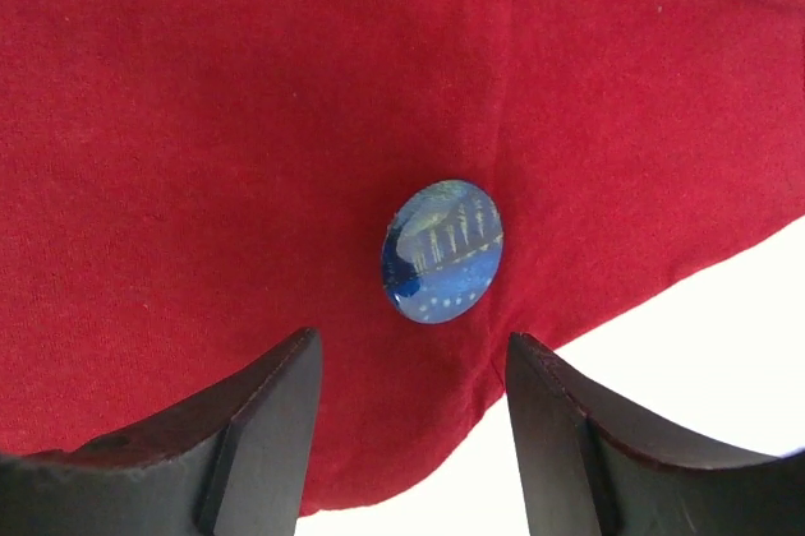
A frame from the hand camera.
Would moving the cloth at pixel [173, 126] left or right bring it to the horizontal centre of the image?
right
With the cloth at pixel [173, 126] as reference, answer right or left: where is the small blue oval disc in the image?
right
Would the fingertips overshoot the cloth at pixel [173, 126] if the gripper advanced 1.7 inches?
yes
